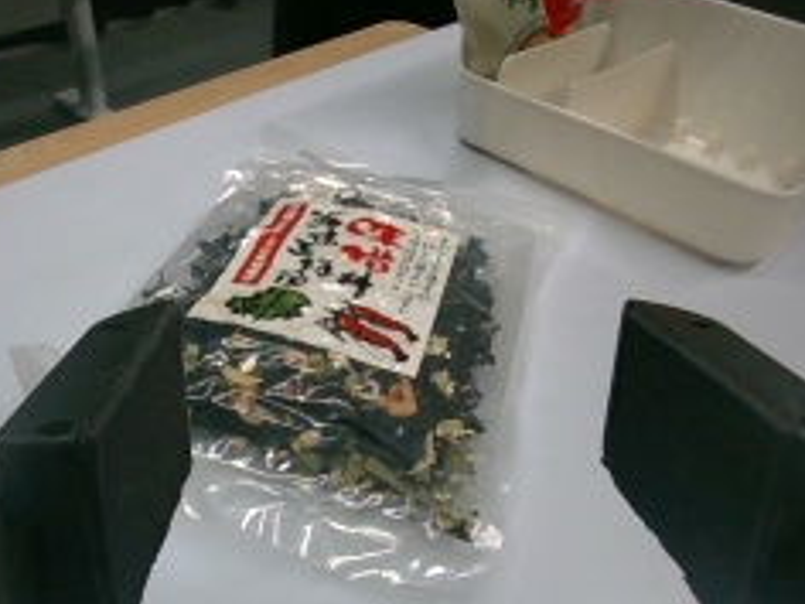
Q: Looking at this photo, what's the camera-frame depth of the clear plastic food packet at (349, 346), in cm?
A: 30.7 centimetres
